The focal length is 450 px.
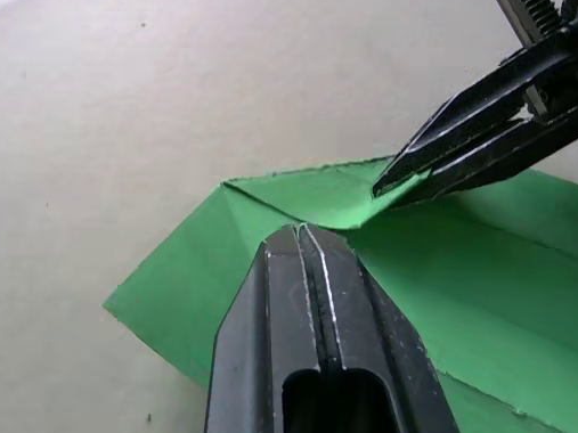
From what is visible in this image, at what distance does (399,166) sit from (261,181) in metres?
0.04

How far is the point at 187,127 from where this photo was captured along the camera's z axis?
0.524 feet

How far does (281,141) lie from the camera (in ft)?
0.53

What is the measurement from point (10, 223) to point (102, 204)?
1.02 inches

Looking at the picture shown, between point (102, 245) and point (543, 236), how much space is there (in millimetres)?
146

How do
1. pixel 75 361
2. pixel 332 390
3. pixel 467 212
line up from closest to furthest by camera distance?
pixel 332 390, pixel 75 361, pixel 467 212

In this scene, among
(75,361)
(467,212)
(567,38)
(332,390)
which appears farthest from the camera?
(467,212)

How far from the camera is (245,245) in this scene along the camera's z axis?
0.12m

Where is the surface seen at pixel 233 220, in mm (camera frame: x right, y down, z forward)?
(-16, 1, 131)

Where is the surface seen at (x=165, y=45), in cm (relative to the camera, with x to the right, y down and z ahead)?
(-5.2, -7.3, 18.6)

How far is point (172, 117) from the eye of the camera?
0.530 ft

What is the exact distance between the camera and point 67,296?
4.52 inches

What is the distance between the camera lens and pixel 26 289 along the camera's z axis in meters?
0.12

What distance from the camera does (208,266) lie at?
11.7 cm

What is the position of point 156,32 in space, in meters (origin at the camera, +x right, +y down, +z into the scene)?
(-0.057, -0.080, 0.190)

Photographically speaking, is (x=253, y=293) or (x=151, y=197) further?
(x=151, y=197)

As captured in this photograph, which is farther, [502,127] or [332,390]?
[502,127]

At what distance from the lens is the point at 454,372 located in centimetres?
11.1

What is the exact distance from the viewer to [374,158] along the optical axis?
16.5 cm

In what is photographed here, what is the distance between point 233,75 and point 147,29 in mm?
46

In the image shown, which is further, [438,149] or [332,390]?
[438,149]
